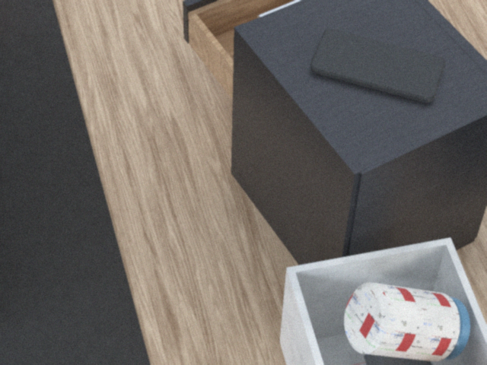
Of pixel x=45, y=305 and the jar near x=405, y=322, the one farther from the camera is pixel x=45, y=305.
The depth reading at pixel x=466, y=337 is 1.30 meters.
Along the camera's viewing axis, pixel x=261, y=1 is 1.65 meters out.
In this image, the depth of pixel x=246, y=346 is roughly 1.47 meters.
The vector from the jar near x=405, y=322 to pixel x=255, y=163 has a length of 0.37 meters.
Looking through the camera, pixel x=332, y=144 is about 1.30 meters away.
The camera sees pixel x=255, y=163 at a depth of 1.54 meters.
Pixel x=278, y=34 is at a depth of 1.41 meters.
